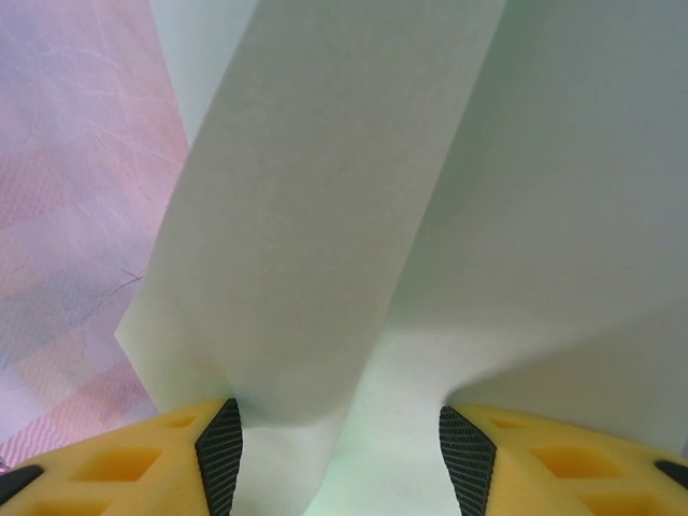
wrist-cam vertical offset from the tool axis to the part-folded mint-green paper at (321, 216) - up by 1.9 inches
